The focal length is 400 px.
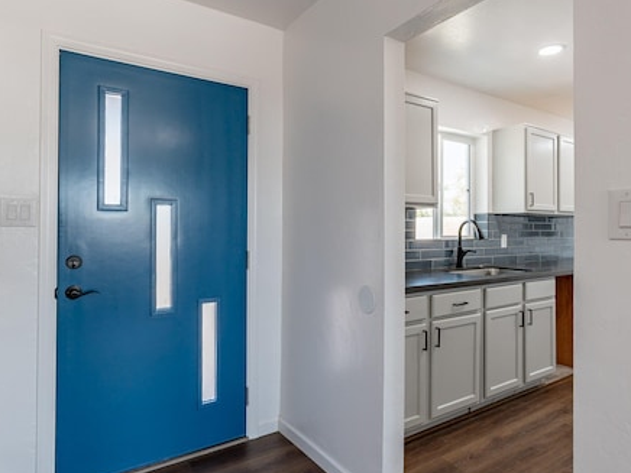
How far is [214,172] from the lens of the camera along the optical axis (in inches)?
92.3

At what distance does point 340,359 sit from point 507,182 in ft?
7.83

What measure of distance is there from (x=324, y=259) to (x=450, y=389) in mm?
1189

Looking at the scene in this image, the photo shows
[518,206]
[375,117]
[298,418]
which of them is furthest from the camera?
[518,206]

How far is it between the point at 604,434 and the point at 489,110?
324cm

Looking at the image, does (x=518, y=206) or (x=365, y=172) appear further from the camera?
(x=518, y=206)

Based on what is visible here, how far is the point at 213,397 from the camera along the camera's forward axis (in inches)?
92.7

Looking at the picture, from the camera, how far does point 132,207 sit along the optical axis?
7.00 feet

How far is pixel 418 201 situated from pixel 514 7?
1236 millimetres

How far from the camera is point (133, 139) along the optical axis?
6.98ft

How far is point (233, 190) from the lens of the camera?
94.7 inches

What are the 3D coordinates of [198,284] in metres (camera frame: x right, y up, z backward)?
(-0.64, -0.27, -2.30)

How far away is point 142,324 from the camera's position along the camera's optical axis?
2.16m

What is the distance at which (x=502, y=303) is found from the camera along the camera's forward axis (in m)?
2.72

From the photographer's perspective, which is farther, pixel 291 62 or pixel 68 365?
pixel 291 62

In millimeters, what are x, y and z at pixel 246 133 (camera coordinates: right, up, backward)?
(-403, 617, -2445)

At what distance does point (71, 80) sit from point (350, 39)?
136cm

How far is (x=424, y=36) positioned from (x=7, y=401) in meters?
2.97

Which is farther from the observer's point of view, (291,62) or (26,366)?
(291,62)

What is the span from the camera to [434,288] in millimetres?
2325

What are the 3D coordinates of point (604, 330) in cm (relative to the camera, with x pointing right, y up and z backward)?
(76, -25, -101)

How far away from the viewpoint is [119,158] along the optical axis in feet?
6.90

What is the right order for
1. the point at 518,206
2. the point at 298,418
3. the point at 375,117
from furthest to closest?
the point at 518,206, the point at 298,418, the point at 375,117
